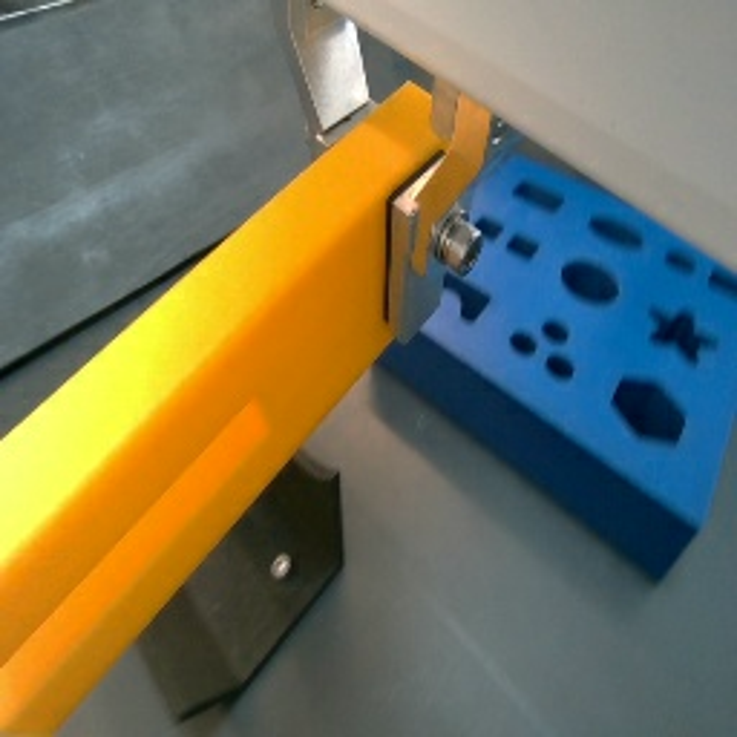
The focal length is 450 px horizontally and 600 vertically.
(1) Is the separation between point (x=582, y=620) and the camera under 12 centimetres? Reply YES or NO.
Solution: NO
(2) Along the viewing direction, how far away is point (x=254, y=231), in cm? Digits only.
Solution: 12.1
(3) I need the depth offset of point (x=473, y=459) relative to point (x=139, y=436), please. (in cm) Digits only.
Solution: 22.2
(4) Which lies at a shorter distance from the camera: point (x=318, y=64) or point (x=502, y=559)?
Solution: point (x=318, y=64)
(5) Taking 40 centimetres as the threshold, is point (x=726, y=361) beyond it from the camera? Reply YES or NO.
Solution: NO
